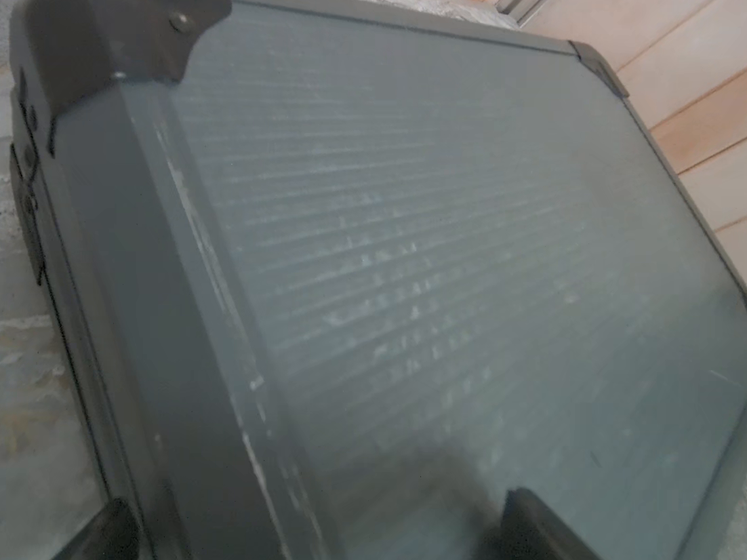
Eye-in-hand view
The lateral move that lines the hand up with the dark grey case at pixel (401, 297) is 19mm to the right.
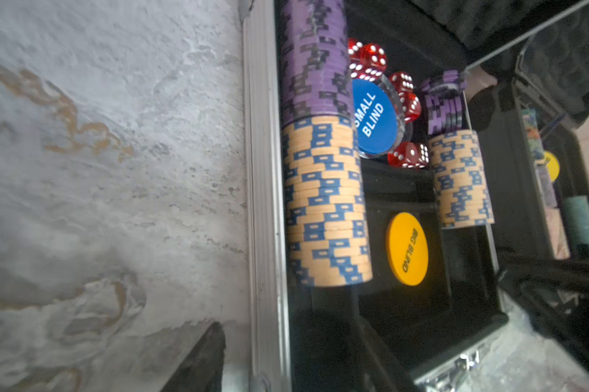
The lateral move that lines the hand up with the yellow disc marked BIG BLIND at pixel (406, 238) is 81mm to the right.
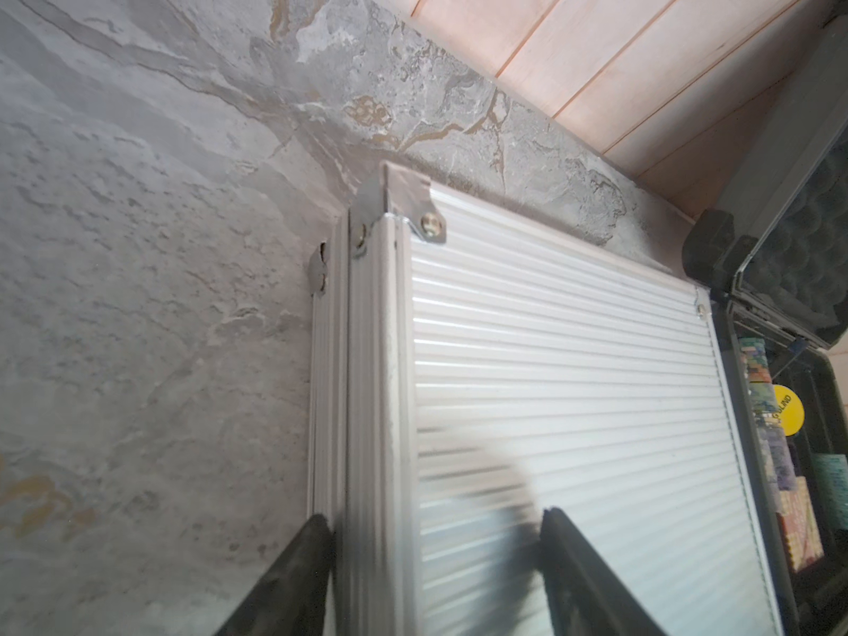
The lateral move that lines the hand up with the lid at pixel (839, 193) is 322mm to the right.
